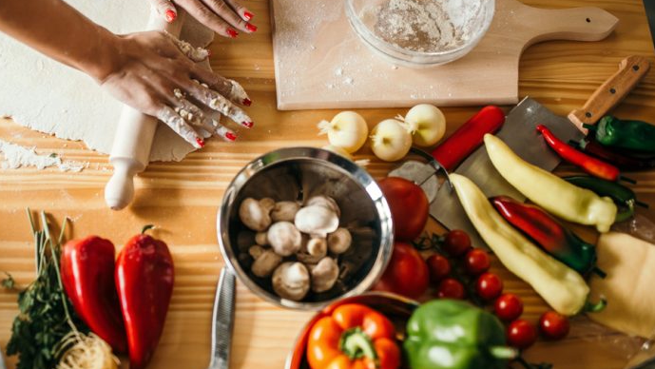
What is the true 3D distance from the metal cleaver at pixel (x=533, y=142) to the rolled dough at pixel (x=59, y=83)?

62.6 centimeters

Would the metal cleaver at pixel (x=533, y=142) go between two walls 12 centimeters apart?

Yes

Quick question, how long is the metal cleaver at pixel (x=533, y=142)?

34.2 centimeters

